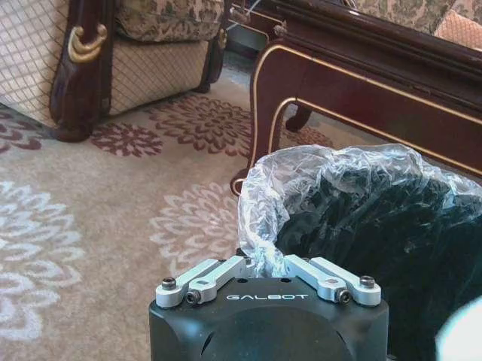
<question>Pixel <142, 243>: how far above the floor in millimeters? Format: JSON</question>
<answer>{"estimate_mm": 0}</answer>
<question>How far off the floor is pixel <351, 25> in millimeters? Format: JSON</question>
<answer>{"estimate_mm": 491}</answer>
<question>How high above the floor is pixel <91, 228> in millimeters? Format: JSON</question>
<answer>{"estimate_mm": 0}</answer>
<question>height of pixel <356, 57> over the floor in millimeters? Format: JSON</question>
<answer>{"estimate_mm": 441}</answer>
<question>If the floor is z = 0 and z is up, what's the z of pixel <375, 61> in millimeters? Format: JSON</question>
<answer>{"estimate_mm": 447}</answer>
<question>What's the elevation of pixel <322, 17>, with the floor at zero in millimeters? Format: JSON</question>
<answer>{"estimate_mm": 487}</answer>
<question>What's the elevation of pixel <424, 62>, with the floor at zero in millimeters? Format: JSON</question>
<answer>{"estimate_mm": 473}</answer>
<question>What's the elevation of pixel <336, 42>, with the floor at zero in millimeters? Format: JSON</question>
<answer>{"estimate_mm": 454}</answer>
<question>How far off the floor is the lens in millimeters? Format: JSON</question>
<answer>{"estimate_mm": 483}</answer>
